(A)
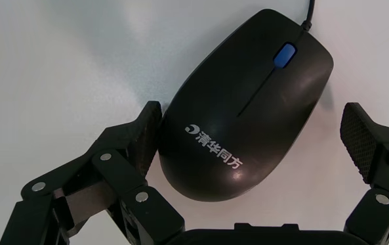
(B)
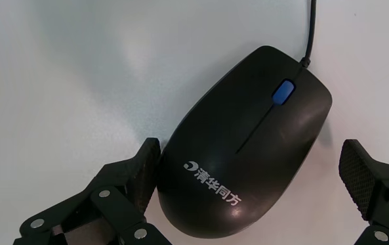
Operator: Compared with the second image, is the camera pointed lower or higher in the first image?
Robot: lower
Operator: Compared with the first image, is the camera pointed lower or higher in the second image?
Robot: higher
